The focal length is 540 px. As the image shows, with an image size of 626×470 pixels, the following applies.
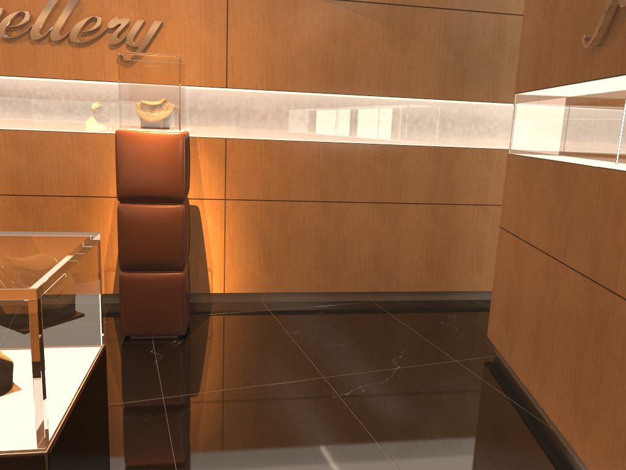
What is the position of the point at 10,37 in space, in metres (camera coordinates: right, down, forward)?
(-2.28, -1.48, 4.07)

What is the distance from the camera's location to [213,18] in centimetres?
431

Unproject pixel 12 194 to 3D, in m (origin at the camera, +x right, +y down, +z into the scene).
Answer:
(-2.41, -0.32, 4.34)

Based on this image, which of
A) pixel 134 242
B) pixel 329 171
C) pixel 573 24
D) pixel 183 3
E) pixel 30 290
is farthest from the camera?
pixel 329 171

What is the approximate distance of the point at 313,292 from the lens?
497 centimetres

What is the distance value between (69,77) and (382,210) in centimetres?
280

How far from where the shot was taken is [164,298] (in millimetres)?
3870

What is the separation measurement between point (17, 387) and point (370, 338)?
322 centimetres

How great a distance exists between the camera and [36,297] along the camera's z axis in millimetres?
1126

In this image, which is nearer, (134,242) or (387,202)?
(134,242)

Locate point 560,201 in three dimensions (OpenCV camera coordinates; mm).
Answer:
(1321, -178, 2896)

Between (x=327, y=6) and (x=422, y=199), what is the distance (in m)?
1.83

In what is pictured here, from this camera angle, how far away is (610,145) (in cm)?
242

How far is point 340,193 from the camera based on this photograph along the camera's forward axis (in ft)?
15.6

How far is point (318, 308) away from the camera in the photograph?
4.81 m

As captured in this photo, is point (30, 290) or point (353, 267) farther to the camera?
point (353, 267)

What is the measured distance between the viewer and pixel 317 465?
8.46 feet

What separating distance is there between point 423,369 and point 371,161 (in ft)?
6.28

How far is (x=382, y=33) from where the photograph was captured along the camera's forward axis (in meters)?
4.55

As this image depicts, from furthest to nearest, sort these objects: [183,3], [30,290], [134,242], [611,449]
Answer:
[183,3] > [134,242] > [611,449] > [30,290]

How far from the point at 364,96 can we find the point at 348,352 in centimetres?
216

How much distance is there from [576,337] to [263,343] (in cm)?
215
